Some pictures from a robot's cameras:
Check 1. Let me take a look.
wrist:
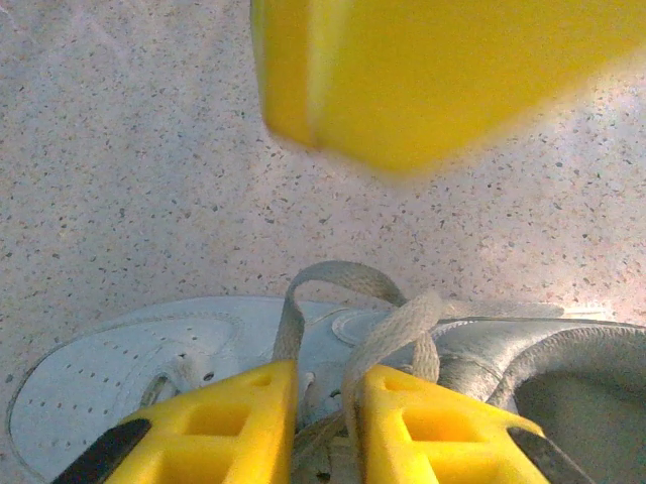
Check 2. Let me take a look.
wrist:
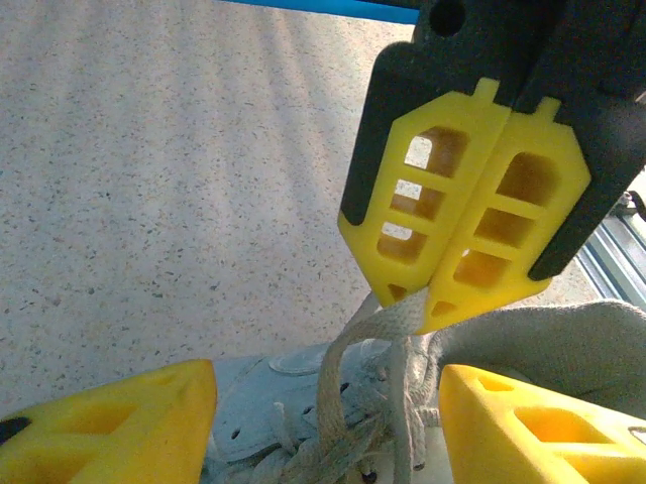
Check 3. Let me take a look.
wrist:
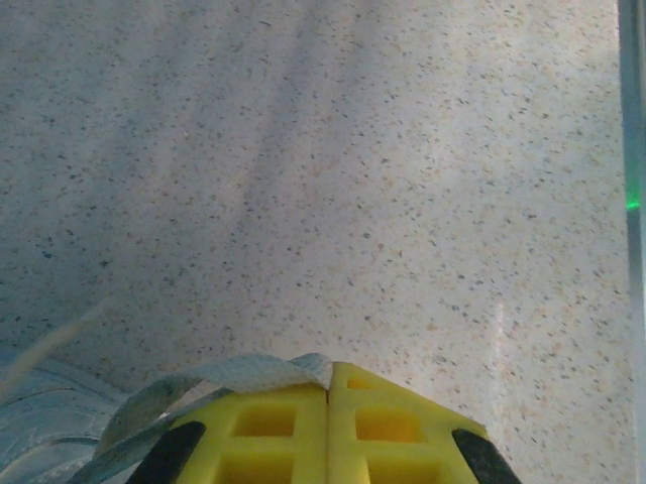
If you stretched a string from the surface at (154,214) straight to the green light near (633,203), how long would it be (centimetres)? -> 29.0
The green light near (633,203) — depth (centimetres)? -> 24.2
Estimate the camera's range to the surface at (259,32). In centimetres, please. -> 27.0
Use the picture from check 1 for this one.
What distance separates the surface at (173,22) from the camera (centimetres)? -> 31.8
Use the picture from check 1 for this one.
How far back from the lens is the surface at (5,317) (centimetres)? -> 22.7
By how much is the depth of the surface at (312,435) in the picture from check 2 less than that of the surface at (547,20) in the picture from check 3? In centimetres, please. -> 17.4
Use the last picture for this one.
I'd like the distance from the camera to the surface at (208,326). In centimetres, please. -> 20.4
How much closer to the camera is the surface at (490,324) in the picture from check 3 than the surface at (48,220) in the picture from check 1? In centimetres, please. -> 4.1
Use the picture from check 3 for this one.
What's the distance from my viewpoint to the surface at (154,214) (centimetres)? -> 22.2
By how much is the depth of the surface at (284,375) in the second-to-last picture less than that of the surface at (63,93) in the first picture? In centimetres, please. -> 14.9
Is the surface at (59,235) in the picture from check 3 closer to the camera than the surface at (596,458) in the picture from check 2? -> No
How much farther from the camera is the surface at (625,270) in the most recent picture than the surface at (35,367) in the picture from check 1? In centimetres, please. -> 6.3
